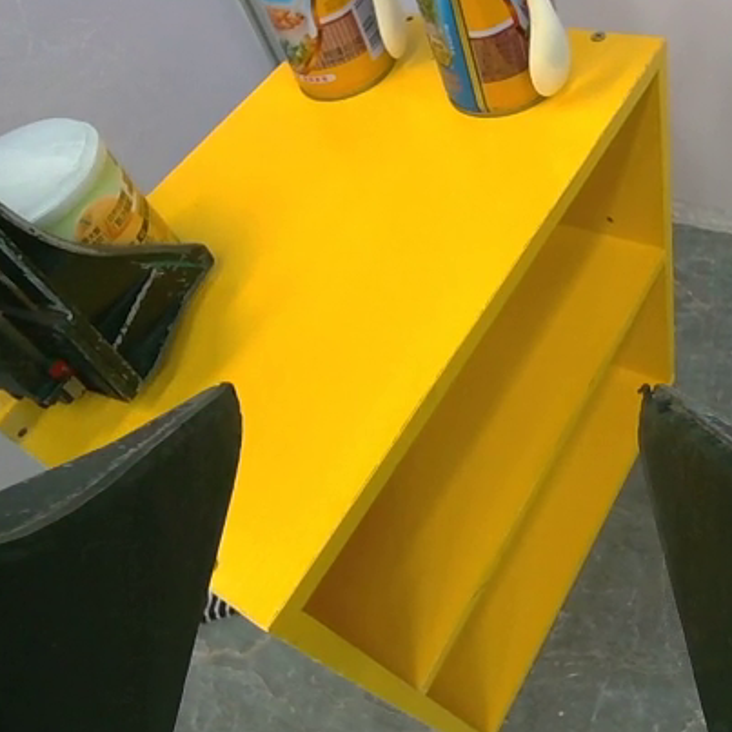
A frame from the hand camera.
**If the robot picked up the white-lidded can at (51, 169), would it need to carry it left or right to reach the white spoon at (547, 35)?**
Right.

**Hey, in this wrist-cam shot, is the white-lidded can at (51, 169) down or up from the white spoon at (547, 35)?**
Down.

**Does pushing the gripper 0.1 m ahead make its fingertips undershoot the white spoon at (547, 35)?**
Yes.

